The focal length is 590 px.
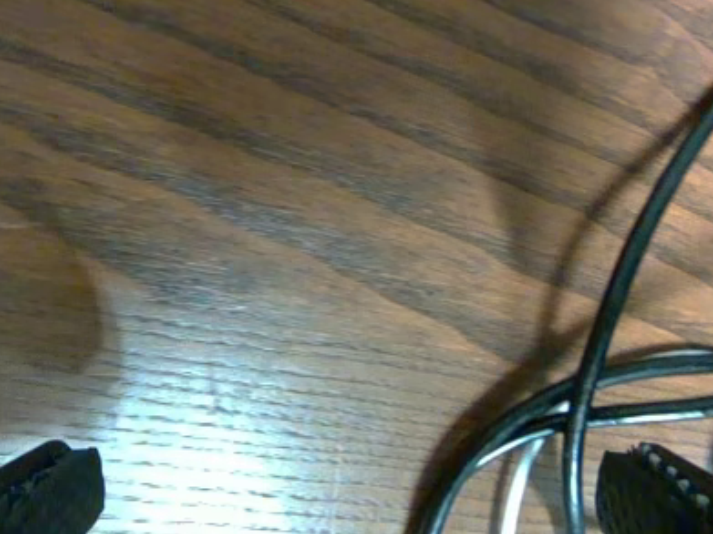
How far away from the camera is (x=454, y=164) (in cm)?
11.9

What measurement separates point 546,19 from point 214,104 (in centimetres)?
6.6

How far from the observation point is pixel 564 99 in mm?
121

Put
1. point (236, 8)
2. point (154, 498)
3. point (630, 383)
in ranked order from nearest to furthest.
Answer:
point (236, 8)
point (154, 498)
point (630, 383)

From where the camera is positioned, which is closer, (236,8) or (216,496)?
(236,8)

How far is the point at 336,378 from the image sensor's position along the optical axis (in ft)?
0.411

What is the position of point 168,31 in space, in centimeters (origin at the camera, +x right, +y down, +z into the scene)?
(-3.1, -3.8, 9.7)

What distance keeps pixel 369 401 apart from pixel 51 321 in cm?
6.5

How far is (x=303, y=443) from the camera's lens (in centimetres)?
12.8

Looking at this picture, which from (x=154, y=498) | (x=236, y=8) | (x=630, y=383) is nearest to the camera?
(x=236, y=8)

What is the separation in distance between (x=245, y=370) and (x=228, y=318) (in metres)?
0.012

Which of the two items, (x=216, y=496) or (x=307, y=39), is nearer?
(x=307, y=39)

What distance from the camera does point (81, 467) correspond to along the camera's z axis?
0.268 ft

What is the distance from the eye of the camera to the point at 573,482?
146 millimetres

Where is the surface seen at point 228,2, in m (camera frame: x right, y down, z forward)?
(-0.021, -0.044, 0.098)

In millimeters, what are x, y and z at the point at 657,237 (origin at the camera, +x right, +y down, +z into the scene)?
(71, -7, 140)

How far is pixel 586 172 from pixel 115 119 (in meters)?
0.095

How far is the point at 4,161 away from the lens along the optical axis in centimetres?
9.5

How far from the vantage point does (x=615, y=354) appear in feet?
0.482

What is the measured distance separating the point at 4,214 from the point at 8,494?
0.155ft

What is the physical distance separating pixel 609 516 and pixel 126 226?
0.300ft

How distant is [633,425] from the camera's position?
6.17 inches

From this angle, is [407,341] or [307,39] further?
[407,341]
